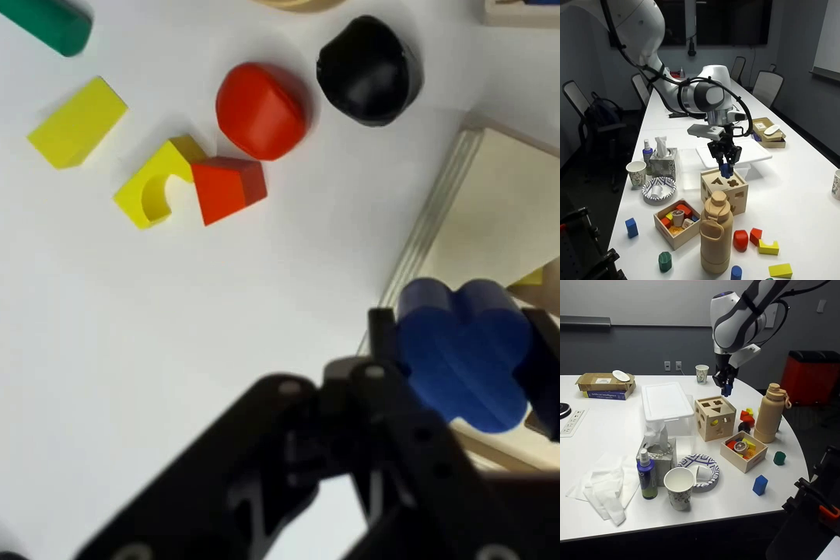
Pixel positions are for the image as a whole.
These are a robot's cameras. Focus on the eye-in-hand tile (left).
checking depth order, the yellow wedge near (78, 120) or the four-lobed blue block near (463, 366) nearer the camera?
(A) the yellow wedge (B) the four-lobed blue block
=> B
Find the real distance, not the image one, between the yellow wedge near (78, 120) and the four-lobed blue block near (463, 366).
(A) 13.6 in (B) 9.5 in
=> A
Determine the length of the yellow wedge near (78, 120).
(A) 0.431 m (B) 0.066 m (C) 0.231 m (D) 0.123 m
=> B
